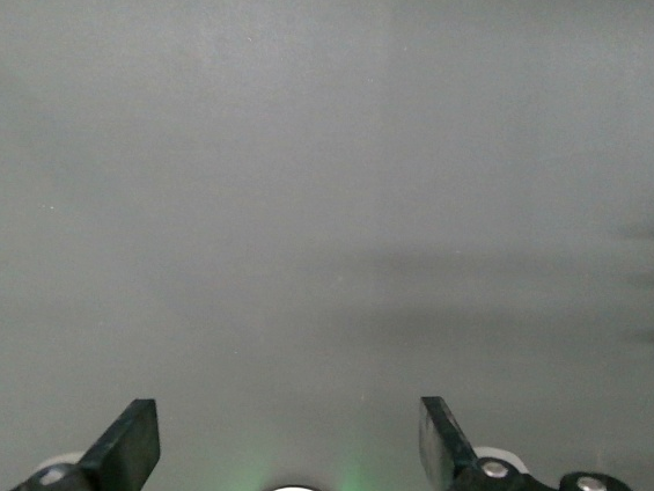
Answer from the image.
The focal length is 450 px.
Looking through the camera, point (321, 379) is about 634 mm away.
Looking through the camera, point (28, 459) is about 675 mm away.
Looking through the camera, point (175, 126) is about 551 mm away.
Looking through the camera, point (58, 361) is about 632 mm away.
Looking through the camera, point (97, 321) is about 616 mm away.
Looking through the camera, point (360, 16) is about 519 mm away.
